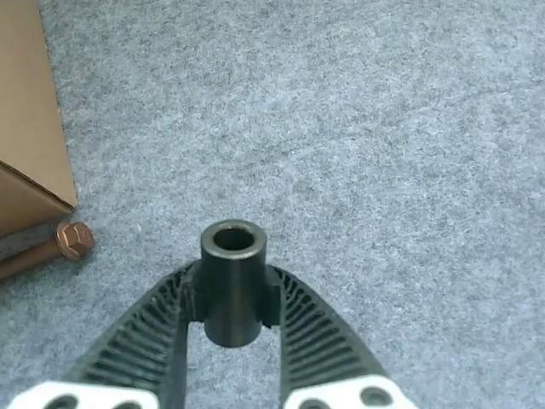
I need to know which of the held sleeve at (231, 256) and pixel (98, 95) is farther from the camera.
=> Pixel (98, 95)
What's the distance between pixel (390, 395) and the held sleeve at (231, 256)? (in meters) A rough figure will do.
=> About 0.05 meters
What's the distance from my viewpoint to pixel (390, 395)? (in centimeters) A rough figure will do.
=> About 7 centimeters
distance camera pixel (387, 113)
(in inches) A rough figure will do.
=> About 8 inches
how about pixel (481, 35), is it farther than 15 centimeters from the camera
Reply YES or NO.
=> YES
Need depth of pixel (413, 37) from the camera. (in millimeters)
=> About 227 millimeters
